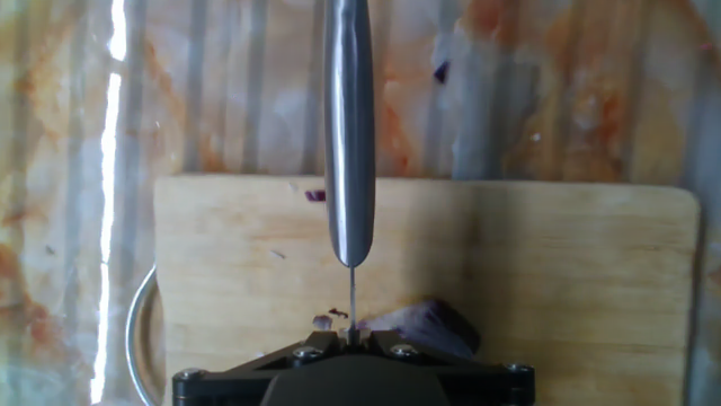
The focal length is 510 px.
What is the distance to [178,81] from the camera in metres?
0.337

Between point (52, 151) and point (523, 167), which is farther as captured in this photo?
point (52, 151)

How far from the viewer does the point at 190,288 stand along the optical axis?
0.330 m

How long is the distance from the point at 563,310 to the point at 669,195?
9.2 centimetres

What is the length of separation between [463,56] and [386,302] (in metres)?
0.163

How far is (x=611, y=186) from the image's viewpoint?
1.006 ft

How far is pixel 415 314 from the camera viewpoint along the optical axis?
316 millimetres

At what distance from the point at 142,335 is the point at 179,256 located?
7.2 cm

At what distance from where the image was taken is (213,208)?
0.324 meters

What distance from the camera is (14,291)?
360 mm

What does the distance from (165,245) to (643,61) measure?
322mm

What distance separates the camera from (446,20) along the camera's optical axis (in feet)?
1.054

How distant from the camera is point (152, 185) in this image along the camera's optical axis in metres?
0.346

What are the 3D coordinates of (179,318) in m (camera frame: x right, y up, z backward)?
(-0.120, -0.078, -0.334)

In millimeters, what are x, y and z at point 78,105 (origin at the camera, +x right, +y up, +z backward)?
(-192, 62, -344)

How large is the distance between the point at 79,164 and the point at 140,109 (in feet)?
0.187

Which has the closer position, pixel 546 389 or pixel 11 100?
pixel 546 389

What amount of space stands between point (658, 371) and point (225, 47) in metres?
0.341

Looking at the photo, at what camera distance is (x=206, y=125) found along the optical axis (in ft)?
1.112

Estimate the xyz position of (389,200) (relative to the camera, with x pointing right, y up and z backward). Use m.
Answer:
(0.016, -0.001, -0.316)

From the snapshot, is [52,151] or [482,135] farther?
[52,151]
